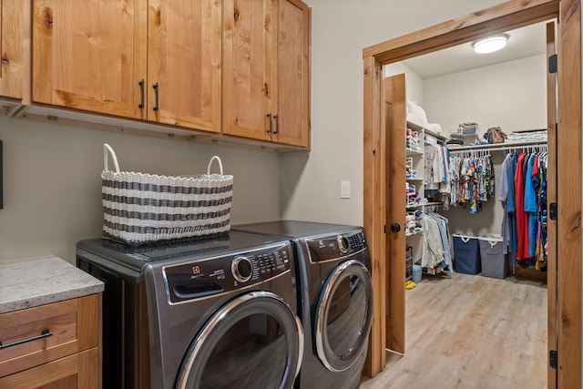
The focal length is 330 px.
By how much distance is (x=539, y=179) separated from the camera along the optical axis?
145 inches

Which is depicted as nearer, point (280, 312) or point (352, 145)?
point (280, 312)

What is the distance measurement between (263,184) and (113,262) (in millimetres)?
1354

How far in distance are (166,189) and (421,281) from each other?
144 inches

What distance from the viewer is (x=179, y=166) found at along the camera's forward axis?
6.36 ft

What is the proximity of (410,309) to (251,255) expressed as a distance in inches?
97.7

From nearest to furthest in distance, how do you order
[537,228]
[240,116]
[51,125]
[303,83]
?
[51,125] < [240,116] < [303,83] < [537,228]

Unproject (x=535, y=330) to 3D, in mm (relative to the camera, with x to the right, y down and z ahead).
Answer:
(2032, 1132, 2713)

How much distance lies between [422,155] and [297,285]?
116 inches

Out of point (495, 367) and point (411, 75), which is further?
point (411, 75)

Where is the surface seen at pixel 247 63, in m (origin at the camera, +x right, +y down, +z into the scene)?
(-0.25, -0.76, 1.88)

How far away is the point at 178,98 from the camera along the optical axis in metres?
1.55

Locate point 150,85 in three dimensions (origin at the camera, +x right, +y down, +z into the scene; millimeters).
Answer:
(-632, -491, 1461)

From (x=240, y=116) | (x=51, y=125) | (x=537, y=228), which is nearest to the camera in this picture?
(x=51, y=125)

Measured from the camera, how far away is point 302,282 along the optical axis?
1.49m

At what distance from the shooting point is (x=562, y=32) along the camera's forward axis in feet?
4.61

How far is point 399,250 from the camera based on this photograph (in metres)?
2.25

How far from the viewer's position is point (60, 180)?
151cm

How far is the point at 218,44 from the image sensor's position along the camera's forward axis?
1.72 metres

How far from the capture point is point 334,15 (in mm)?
2189

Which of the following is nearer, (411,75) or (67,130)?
(67,130)

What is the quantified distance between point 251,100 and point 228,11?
48cm

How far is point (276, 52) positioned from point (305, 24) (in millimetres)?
416
